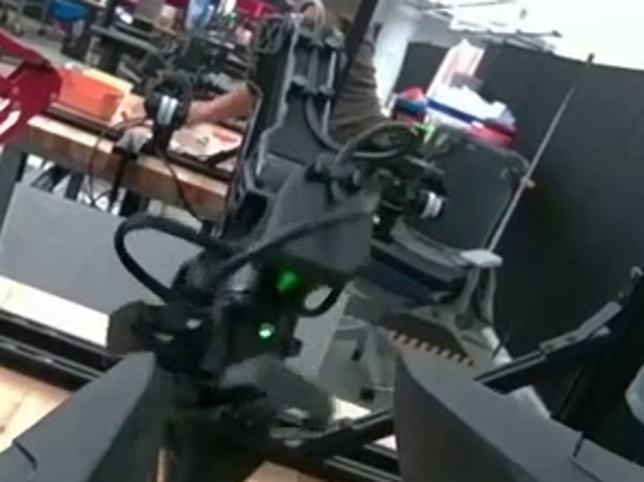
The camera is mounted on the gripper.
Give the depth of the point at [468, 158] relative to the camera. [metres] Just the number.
3.41
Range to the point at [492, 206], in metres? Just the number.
3.41
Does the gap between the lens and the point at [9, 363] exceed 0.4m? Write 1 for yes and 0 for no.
1
